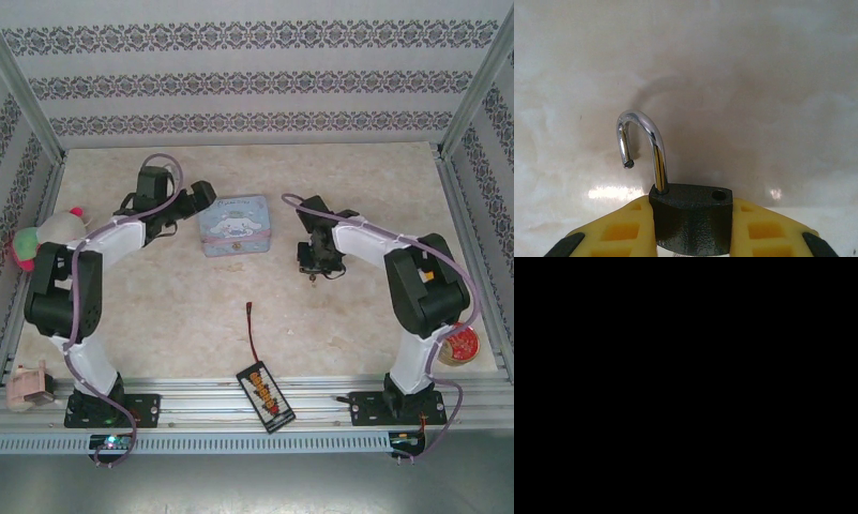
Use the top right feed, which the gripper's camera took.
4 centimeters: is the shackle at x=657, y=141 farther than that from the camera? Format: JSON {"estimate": true}
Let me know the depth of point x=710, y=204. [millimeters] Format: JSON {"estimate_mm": 77}
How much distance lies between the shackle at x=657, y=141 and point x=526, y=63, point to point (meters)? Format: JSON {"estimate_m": 0.067}
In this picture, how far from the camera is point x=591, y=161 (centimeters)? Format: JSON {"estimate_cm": 10.0}
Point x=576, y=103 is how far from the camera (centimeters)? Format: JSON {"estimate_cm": 9.3}
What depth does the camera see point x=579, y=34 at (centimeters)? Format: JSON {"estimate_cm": 8.4}
